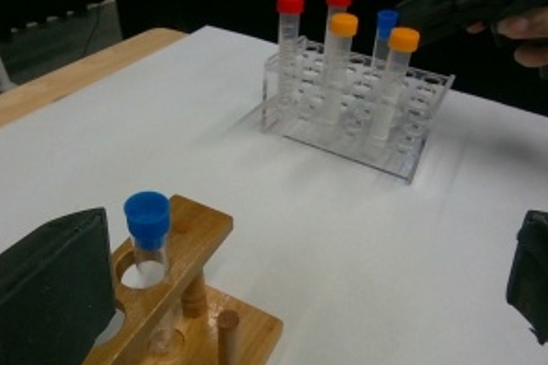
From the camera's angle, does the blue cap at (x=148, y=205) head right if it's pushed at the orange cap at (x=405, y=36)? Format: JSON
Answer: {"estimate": "yes"}
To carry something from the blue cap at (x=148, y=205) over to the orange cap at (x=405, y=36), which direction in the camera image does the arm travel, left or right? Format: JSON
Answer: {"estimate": "right"}
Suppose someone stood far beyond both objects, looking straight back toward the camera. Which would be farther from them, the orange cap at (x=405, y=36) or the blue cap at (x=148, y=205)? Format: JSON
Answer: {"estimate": "the blue cap"}
